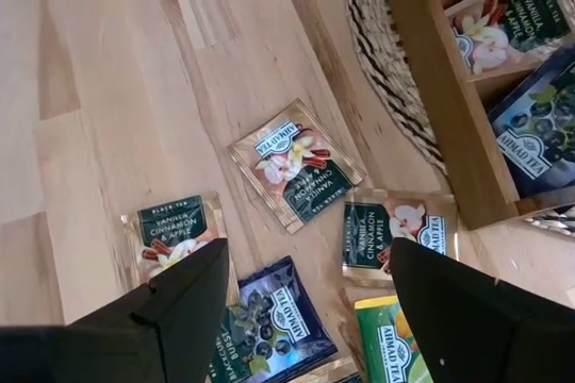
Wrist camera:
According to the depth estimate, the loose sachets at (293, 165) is 24 centimeters from the camera.
